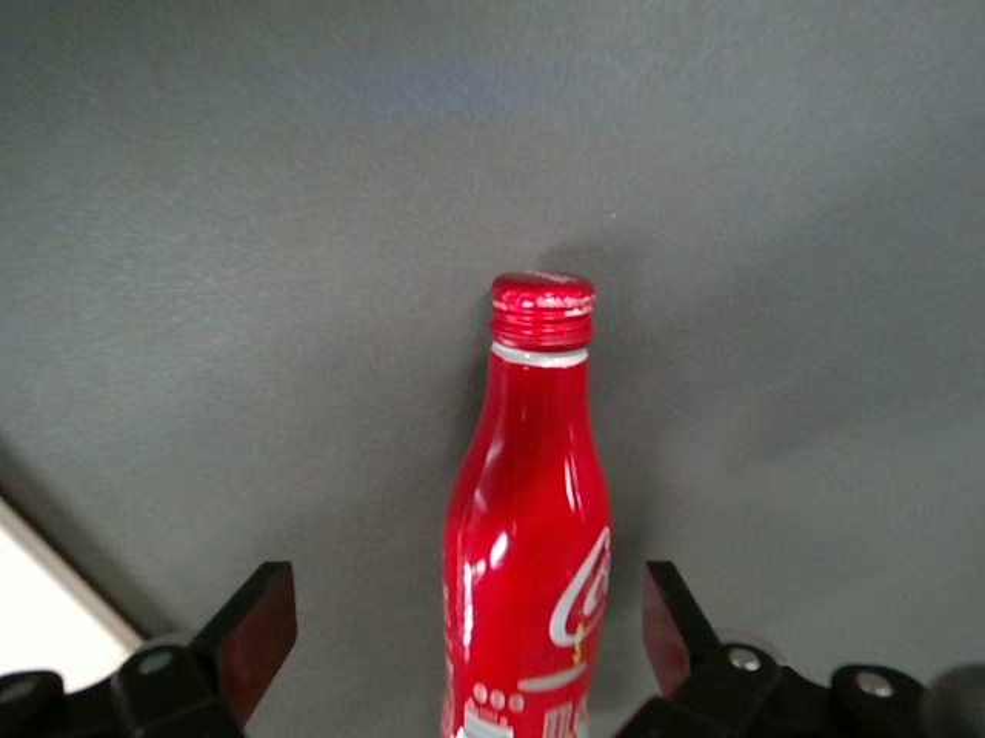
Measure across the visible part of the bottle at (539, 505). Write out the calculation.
Real size ≈ 4.6 cm
Edges: (448, 504), (608, 506)
Apparent size = sqrt((608 - 448)^2 + (506 - 504)^2) = 160 px
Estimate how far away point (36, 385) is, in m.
0.189
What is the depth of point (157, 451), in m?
0.196
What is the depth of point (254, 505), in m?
0.202
